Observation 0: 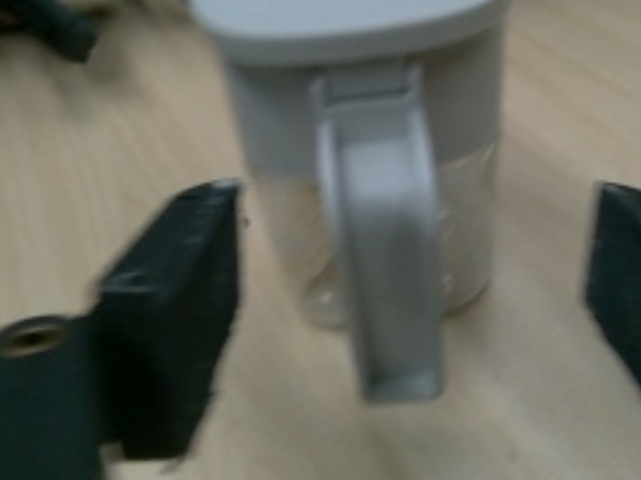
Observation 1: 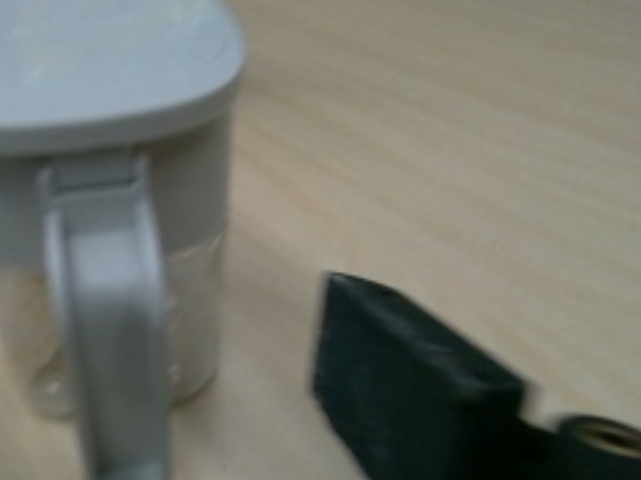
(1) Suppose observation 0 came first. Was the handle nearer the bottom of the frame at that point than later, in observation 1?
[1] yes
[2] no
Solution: [2] no
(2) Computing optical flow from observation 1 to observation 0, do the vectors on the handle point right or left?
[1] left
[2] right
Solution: [2] right
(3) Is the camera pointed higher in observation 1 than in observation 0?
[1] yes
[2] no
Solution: [1] yes
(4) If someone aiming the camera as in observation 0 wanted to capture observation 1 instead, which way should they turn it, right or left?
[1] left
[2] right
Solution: [2] right
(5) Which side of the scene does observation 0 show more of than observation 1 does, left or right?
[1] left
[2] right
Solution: [1] left
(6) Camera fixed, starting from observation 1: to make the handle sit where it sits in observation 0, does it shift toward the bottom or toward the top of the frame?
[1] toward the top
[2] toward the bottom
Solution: [1] toward the top
